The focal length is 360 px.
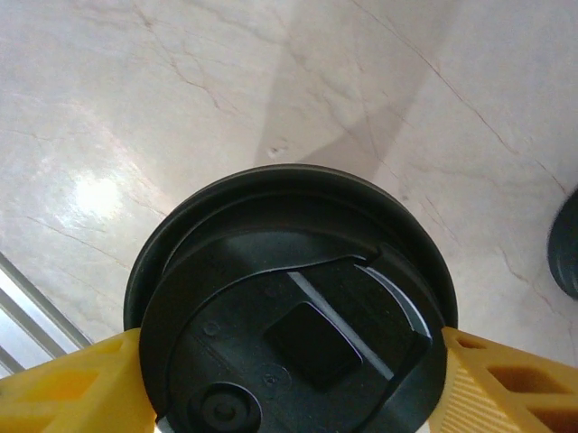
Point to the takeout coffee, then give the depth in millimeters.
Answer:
(291, 310), 77 millimeters

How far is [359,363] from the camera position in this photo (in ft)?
0.26

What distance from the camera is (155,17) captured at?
17.4 cm

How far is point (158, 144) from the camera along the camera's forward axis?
19.0 centimetres

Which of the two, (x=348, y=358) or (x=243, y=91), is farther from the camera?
(x=243, y=91)

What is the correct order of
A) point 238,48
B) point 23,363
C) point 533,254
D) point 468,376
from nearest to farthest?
point 468,376 < point 238,48 < point 533,254 < point 23,363

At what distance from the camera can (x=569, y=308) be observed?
0.693 ft

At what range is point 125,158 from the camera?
19.2 cm

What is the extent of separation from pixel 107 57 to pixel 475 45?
0.609 ft

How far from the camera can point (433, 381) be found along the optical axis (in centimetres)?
7.9

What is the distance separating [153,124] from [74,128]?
0.04m

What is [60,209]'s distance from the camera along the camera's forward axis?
199 mm

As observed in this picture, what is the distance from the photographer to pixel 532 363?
70mm

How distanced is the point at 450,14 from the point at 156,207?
0.18 meters

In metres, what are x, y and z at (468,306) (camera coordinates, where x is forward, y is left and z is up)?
(0.211, -0.110, -0.053)

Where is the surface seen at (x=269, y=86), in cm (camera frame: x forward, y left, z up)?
(18.2, 0.8, 6.8)

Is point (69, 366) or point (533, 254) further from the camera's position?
point (533, 254)

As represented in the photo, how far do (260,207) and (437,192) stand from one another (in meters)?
0.14
